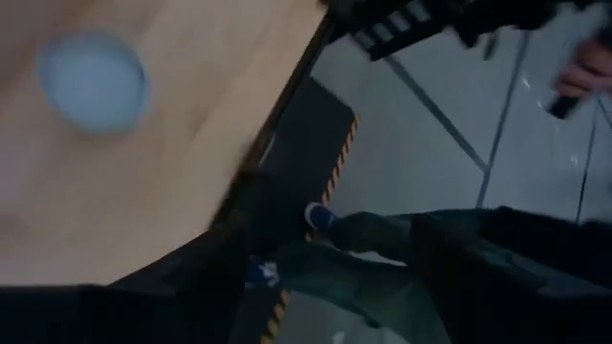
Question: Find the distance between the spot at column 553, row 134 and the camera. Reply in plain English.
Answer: Depth: 8.5 feet.

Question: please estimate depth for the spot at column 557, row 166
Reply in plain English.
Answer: I'd estimate 8.6 feet.

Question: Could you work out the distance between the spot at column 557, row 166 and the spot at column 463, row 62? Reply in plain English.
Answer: Approximately 5.0 feet.

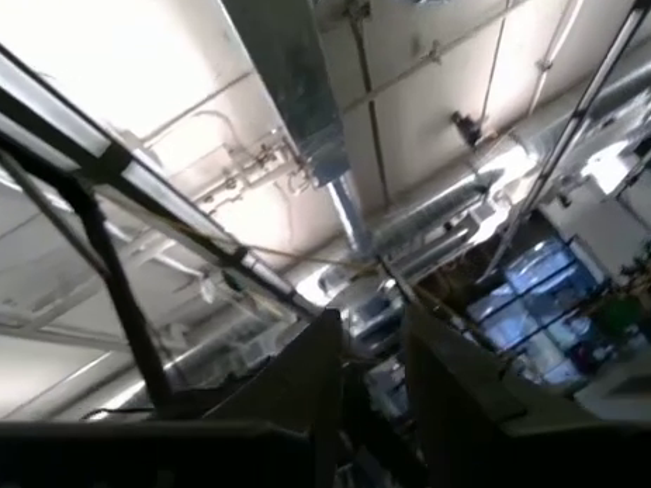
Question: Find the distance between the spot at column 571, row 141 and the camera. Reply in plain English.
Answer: Depth: 14.2 feet.

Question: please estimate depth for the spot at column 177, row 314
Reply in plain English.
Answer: I'd estimate 14.0 feet.

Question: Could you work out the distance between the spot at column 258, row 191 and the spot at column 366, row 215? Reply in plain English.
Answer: Approximately 5.1 feet.

